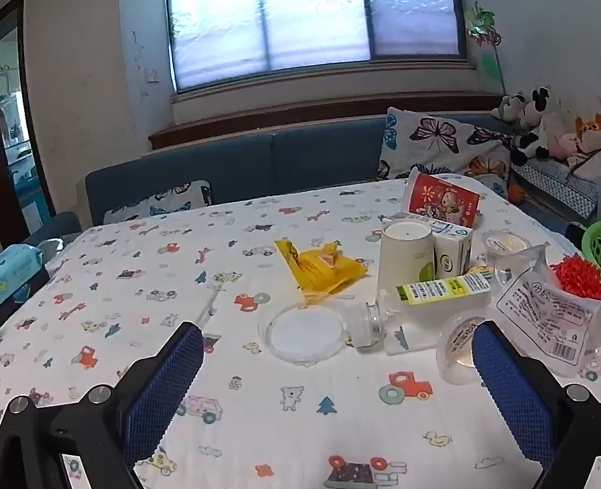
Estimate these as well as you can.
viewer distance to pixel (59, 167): 5 feet.
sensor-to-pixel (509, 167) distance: 4 feet.
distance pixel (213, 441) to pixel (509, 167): 5 feet.
